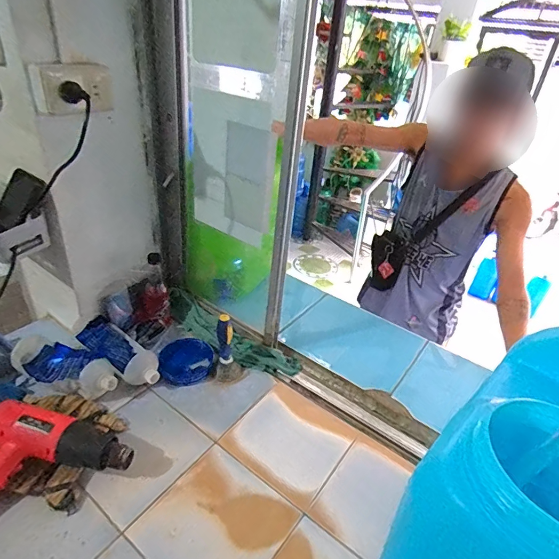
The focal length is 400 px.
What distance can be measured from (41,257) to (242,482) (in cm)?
64.1

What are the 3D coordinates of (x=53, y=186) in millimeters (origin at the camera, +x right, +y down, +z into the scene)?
(-417, -172, 730)

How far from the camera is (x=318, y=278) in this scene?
9.739 ft

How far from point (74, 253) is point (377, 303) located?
0.97m

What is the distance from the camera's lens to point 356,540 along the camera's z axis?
63.7cm

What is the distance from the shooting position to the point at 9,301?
0.95 metres

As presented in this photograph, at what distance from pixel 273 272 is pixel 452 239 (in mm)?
625

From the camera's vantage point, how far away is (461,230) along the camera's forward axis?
44.85 inches

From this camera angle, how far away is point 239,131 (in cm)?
75.0

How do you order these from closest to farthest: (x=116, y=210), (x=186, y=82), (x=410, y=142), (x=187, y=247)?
(x=186, y=82) < (x=116, y=210) < (x=187, y=247) < (x=410, y=142)

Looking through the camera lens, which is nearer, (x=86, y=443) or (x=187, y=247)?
(x=86, y=443)

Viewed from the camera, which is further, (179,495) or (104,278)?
(104,278)

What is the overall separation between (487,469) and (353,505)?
16.36 inches

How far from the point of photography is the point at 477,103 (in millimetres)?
980

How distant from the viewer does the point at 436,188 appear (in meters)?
1.14

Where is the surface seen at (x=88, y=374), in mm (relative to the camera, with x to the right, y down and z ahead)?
(-375, 186, 786)

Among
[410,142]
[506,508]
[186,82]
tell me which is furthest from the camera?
[410,142]

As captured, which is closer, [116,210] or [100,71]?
[100,71]

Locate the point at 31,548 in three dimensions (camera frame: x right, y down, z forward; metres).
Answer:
(-0.358, 0.387, 0.588)

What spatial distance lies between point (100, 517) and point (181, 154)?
693mm

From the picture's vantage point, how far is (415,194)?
1189 millimetres

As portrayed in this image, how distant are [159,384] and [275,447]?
27.8 cm

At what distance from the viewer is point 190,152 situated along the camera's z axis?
85.7cm
